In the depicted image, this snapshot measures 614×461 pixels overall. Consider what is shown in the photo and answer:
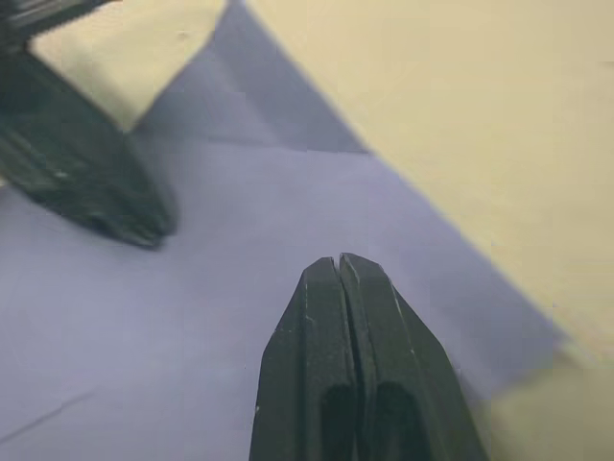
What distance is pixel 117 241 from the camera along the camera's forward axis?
0.117m

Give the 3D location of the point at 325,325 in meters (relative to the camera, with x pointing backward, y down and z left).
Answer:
(-0.066, 0.017, -0.003)

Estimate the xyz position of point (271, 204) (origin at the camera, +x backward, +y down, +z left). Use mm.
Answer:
(-123, -8, 12)

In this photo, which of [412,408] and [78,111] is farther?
[78,111]

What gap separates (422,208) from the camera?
111 mm

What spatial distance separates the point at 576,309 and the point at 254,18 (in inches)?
6.29

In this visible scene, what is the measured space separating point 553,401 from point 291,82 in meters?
0.128

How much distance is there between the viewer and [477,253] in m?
0.101

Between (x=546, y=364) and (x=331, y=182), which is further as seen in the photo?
(x=331, y=182)

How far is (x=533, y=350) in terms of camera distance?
0.086 m

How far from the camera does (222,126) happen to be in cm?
14.1

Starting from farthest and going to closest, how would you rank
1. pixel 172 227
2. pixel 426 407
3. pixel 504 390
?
1. pixel 172 227
2. pixel 504 390
3. pixel 426 407

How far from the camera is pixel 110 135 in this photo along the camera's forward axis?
0.107m

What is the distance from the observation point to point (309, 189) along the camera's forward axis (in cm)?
12.4

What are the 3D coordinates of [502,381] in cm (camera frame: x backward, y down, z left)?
(-8.5, 3.5, -4.5)

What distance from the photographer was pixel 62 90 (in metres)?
0.112

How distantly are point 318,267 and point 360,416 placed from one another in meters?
0.034

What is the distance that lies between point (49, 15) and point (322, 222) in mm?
111

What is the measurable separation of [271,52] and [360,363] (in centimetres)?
13.3

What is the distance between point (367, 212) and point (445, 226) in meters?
0.023

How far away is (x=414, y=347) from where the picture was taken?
0.207 ft

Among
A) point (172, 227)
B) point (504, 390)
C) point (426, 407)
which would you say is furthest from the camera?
point (172, 227)

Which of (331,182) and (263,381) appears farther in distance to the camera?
(331,182)
